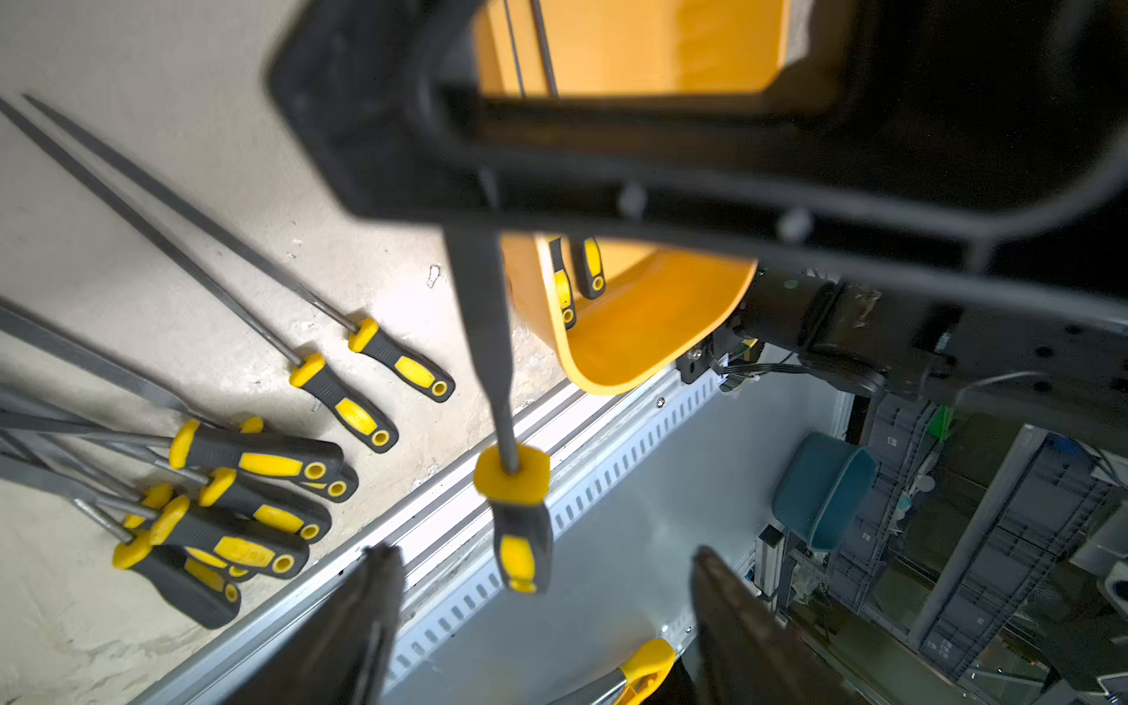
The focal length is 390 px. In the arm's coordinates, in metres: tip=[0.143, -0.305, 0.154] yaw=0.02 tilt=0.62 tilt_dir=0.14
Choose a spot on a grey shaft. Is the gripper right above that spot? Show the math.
Grey shaft: at (284, 277)
Going straight down, the gripper lands at: (548, 566)
Error right in the image: about -0.035 m
Error up in the image: about 0.045 m
Image right, in the arm's axes = (cos(yaw), sin(yaw)) = (cos(0.02), sin(0.02)) = (1.000, 0.020)
Image up, in the arm's axes = (-sin(yaw), cos(yaw)) = (-0.020, 1.000)
Move = error right * image right + error up * image up = -0.035 * (1.000, 0.020) + 0.045 * (-0.020, 1.000) = (-0.036, 0.044) m
Target = tip + move = (0.143, -0.305) + (-0.036, 0.044) = (0.107, -0.261) m
Length of the move = sqrt((-0.036)^2 + 0.044^2) = 0.057 m
Lined up (within 0.02 m)? 0.057 >= 0.02, so no
